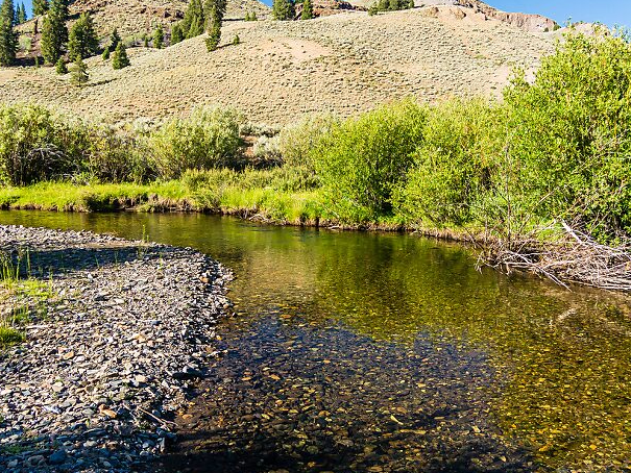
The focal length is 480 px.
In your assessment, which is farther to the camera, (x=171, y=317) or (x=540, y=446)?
(x=171, y=317)

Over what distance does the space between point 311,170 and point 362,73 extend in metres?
47.6

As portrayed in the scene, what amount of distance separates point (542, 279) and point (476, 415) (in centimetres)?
1077

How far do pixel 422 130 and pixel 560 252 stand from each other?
9.81 m

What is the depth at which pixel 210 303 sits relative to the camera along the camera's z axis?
40.6 ft

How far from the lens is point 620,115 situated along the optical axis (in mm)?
15190

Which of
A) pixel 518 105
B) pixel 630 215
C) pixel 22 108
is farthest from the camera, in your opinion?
pixel 22 108

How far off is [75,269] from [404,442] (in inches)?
457

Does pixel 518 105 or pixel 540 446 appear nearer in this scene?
pixel 540 446

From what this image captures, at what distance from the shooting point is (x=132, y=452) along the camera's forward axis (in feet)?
19.4

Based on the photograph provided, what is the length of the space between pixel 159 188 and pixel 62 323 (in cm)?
2591

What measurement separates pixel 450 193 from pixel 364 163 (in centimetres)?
568

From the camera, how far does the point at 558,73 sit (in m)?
16.8

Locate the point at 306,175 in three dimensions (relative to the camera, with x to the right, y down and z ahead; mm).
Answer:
(-675, -4337, 34413)

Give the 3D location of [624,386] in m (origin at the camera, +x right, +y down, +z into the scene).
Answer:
(5.37, 2.60, 8.43)

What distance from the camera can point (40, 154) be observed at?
35568 mm

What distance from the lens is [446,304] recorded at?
43.7ft

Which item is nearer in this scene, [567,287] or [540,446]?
[540,446]

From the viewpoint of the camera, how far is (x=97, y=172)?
120ft

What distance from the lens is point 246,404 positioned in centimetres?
743

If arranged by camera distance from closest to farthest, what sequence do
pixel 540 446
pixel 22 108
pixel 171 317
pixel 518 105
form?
pixel 540 446 < pixel 171 317 < pixel 518 105 < pixel 22 108

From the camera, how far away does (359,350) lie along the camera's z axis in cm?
987

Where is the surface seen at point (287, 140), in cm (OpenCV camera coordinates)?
(-234, -798, 4004)
